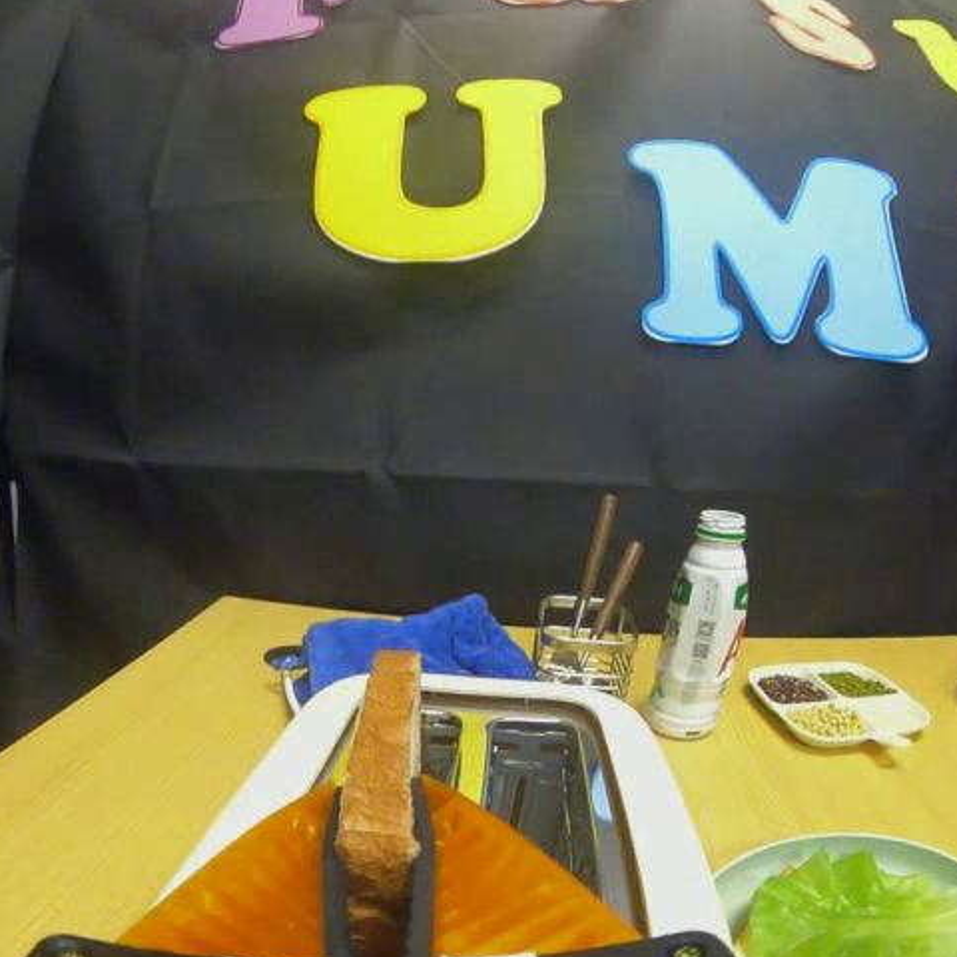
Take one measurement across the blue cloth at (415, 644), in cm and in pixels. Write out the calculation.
Real span: about 16.0 cm
Opposite edges: (306, 655), (508, 636)
Span in pixels = sqrt((508 - 306)^2 + (655 - 636)^2) = 203 px
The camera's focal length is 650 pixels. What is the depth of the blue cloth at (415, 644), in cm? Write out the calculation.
Depth = focal length * real span / span in pixels = 650 * 16.0 / 203 = 51.2 cm
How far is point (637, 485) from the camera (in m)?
0.663
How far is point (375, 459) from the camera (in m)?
0.710
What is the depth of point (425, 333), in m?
0.677
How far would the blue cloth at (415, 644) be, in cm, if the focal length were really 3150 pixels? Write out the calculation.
Depth = focal length * real span / span in pixels = 3150 * 16.0 / 203 = 248.3 cm
